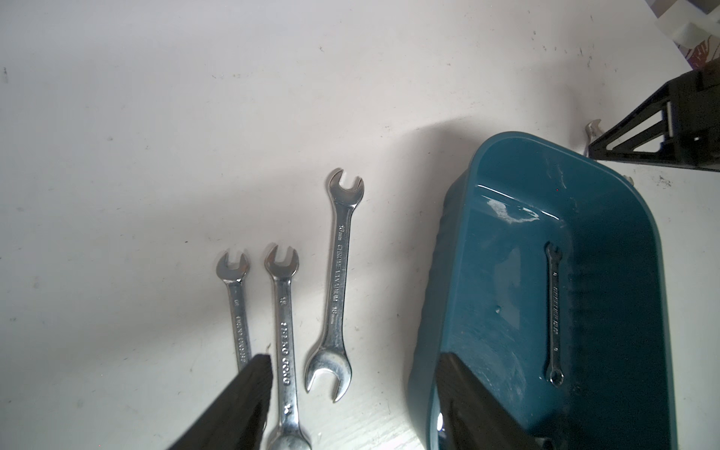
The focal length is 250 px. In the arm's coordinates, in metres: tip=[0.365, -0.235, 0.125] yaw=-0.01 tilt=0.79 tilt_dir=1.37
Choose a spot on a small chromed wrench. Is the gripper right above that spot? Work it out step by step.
Small chromed wrench: pixel (328, 360)
Spot straight below the gripper: (331, 332)
Gap right in the image ≈ -0.002 m
Gap up in the image ≈ -0.018 m
Image right, in the arm's axes = (cos(yaw), sin(yaw)) = (cos(-0.01), sin(-0.01)) = (1.000, -0.010)
Image up, in the arm's axes = (-sin(yaw), cos(yaw)) = (0.010, 1.000)
Move = gap right × image right + gap up × image up = -0.002 × (1.000, -0.010) + (-0.018) × (0.010, 1.000) = (-0.002, -0.018) m
Target = tip + move = (0.365, -0.235) + (-0.002, -0.018) = (0.363, -0.253) m
Distance to move = √((-0.002)² + (-0.018)²) = 0.018 m
Lined up (within 0.02 m)? 0.018 < 0.02, so yes
